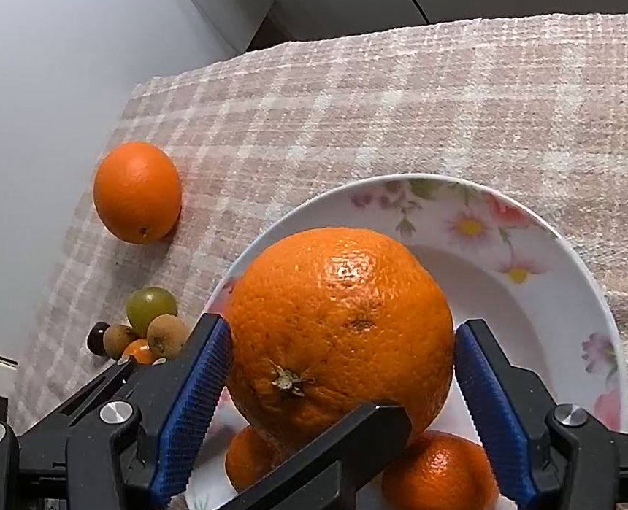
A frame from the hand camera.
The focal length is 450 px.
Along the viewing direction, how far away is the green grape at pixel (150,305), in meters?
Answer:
around 0.256 meters
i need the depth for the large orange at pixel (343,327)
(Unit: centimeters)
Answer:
around 10.8 centimeters
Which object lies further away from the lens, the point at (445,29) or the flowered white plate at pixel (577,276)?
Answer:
the point at (445,29)
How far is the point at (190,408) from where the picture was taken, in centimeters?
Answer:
around 8.9 centimeters
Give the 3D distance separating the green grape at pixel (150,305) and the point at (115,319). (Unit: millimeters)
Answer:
around 72 millimeters
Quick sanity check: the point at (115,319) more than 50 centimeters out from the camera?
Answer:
nope
